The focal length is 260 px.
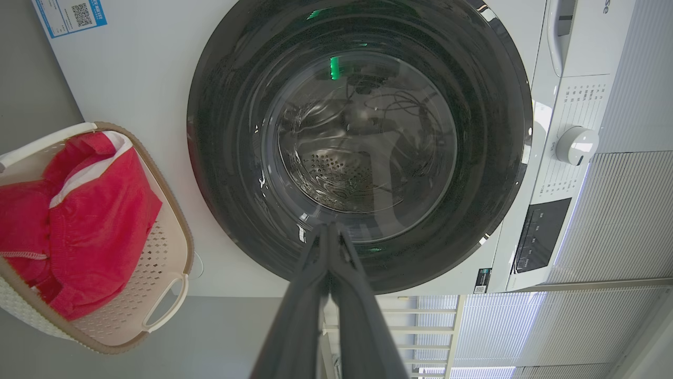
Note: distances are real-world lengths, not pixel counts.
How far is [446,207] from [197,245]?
1.433 ft

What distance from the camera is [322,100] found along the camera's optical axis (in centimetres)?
38.0

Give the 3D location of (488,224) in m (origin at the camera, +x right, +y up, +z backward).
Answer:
(0.218, -0.061, -0.363)

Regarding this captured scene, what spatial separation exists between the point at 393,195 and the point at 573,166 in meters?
0.265

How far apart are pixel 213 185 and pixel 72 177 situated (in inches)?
6.26

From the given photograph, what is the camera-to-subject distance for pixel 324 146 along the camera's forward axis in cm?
41.1

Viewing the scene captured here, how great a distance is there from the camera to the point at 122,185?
0.311 meters

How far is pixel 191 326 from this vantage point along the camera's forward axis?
0.616 meters

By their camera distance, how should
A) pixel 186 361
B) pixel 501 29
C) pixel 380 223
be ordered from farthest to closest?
pixel 186 361, pixel 380 223, pixel 501 29

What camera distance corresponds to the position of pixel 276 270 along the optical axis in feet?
1.423

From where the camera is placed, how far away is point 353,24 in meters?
0.295

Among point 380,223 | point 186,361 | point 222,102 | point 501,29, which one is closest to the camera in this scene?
point 501,29

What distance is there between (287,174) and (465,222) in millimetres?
287

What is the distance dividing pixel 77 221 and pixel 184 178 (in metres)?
0.147

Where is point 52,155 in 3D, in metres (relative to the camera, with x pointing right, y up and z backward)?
(-0.343, 0.032, -0.296)

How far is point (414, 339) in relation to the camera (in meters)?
1.367

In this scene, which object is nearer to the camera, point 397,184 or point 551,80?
point 551,80

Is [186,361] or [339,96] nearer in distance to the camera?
[339,96]

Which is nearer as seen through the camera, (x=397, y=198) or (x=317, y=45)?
(x=317, y=45)

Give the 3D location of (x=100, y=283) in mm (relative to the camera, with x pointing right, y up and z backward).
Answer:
(-292, -126, -308)

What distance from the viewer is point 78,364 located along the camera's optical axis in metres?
0.354

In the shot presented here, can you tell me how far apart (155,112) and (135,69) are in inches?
2.43

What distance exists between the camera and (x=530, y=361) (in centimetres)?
169.5
